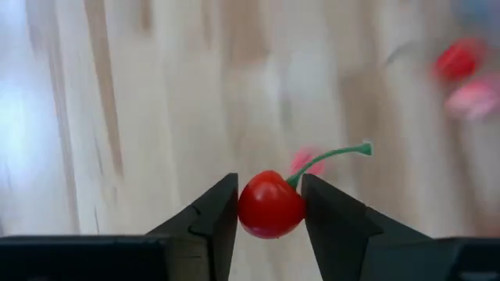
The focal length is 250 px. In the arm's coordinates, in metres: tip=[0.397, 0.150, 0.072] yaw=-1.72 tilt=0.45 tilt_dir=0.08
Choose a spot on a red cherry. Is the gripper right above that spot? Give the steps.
Red cherry: pixel (270, 204)
Spot straight below the gripper: (275, 186)
Gap right in the image ≈ -0.001 m
Gap up in the image ≈ -0.005 m
Image right, in the arm's axes = (cos(yaw), sin(yaw)) = (cos(-1.72), sin(-1.72)) = (-0.149, -0.989)
Image up, in the arm's axes = (-sin(yaw), cos(yaw)) = (0.989, -0.149)
Move = gap right × image right + gap up × image up = -0.001 × (-0.149, -0.989) + (-0.005) × (0.989, -0.149) = (-0.005, 0.002) m
New position = tip + move = (0.397, 0.150) + (-0.005, 0.002) = (0.392, 0.152) m
Distance to move = √((-0.005)² + 0.002²) = 0.005 m
Lined up (within 0.02 m)? 0.005 < 0.02, so yes
